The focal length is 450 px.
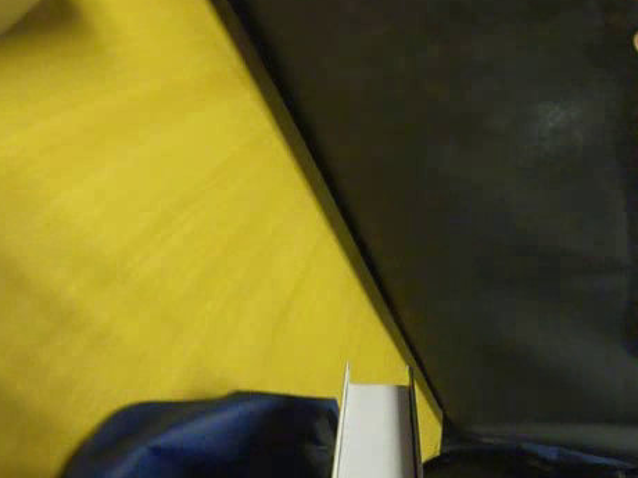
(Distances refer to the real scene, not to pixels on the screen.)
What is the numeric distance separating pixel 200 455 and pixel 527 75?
362 mm

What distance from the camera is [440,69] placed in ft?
1.110

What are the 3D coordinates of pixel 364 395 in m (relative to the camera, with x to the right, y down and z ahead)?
(0.019, 0.077, 0.181)

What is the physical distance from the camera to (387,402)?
0.574ft

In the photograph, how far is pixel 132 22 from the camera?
291 millimetres

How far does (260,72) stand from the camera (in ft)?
1.495

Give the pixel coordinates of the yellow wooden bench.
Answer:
(22, 229)

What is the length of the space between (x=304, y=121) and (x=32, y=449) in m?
0.395

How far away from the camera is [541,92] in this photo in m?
0.308

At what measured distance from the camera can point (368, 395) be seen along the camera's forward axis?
0.180 m

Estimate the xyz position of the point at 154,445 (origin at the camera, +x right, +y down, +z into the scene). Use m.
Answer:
(-0.073, 0.093, 0.159)

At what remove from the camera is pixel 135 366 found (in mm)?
226

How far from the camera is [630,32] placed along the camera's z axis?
0.243 meters
